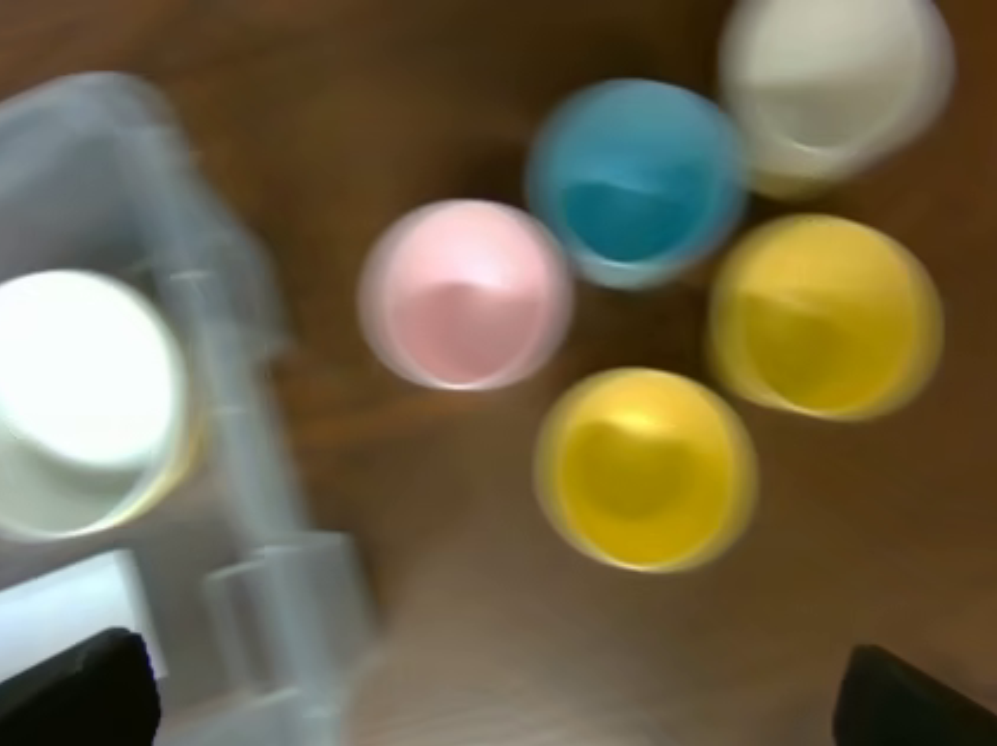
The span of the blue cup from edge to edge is 0.079m.
